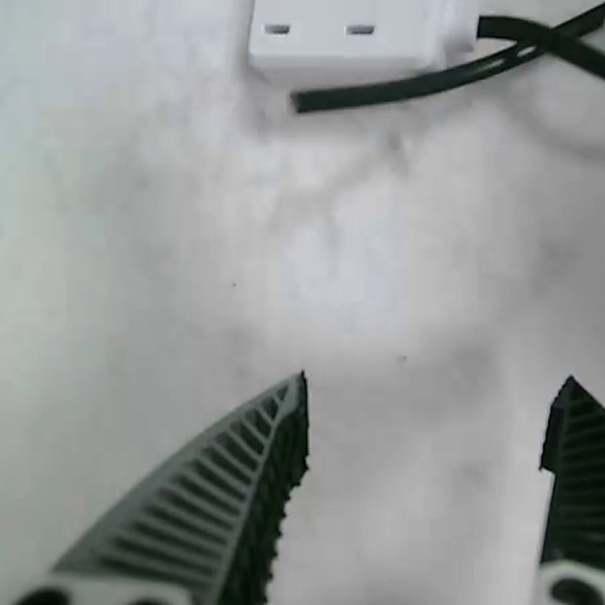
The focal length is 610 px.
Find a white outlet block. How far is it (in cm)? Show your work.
Pixel: (339, 19)
Edges: (252, 22), (477, 22)
Apparent size = 477 − 252 = 225 px
True size ≈ 5.3 cm
Distance from the camera = focal length × true size / apparent size = 610 × 5.3 / 225 = 14.4 cm
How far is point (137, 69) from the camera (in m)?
0.18
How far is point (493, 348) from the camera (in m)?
0.14
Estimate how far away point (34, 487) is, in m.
0.18
